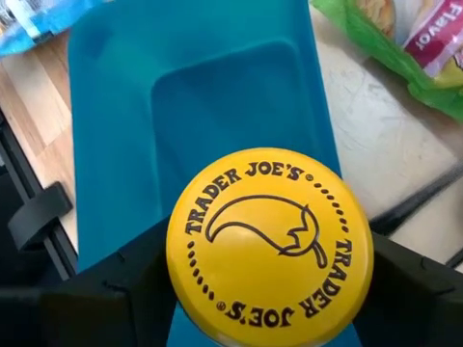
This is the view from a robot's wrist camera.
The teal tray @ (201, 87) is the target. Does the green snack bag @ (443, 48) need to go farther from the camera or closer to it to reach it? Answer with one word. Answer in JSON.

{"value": "farther"}

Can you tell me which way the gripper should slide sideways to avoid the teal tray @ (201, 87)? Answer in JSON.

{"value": "right"}

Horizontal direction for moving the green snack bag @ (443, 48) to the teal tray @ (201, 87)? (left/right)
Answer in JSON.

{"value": "left"}

